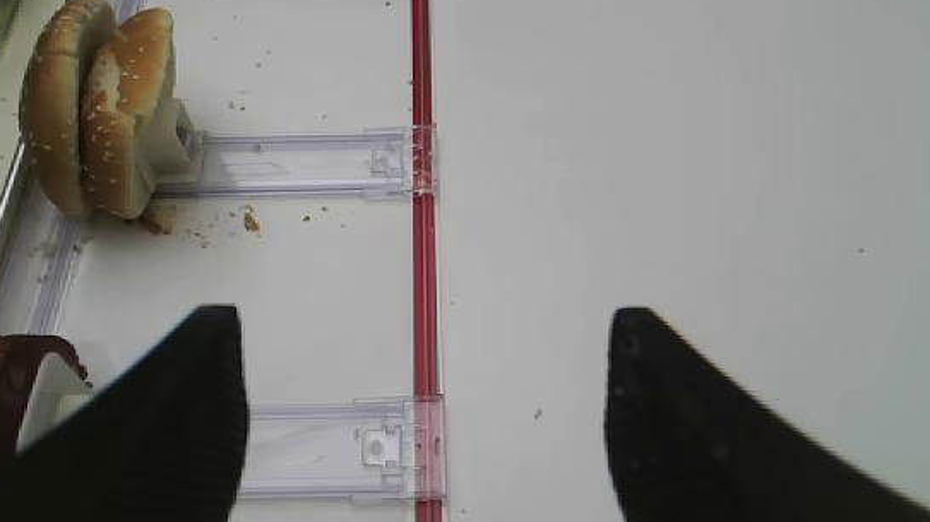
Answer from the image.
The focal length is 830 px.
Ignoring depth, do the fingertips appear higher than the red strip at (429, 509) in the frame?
yes

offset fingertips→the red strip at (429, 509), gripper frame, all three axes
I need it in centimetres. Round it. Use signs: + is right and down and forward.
+0, +17, +14

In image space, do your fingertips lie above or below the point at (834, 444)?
above

